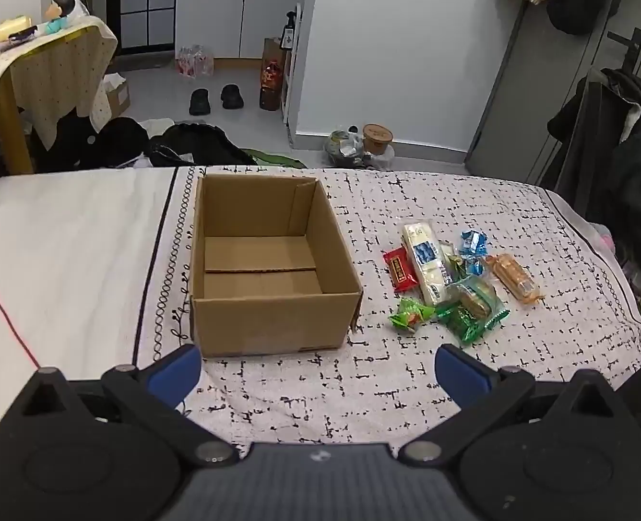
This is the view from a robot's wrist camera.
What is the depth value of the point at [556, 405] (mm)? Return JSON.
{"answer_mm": 64}

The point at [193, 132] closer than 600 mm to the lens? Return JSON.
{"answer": false}

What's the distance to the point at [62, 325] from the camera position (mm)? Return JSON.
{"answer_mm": 353}

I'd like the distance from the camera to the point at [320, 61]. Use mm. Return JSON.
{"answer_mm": 1323}

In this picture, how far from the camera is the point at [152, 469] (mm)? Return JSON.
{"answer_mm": 50}

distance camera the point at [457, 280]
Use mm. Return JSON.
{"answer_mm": 449}

